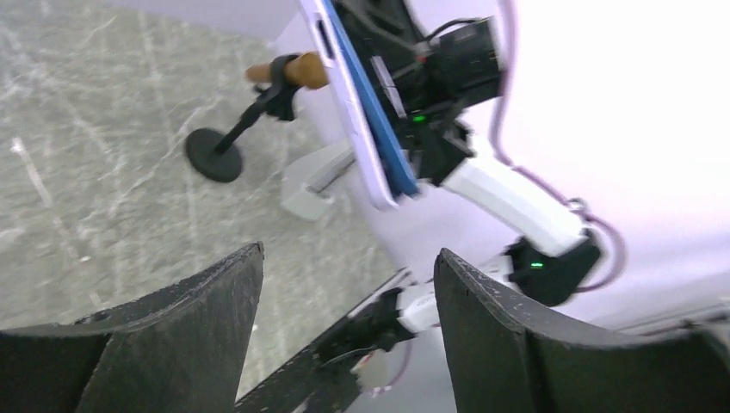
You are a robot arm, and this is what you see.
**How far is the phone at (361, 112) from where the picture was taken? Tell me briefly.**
Around 19.8 centimeters.

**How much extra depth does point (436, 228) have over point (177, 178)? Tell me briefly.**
Something like 28.6 centimeters.

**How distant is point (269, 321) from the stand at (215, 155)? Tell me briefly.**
They're about 30.5 centimeters apart.

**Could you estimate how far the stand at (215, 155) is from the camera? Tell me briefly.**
Approximately 66.1 centimeters.

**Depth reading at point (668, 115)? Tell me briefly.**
Depth: 66.0 centimeters.

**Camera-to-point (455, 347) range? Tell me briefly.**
Around 11.4 centimeters.

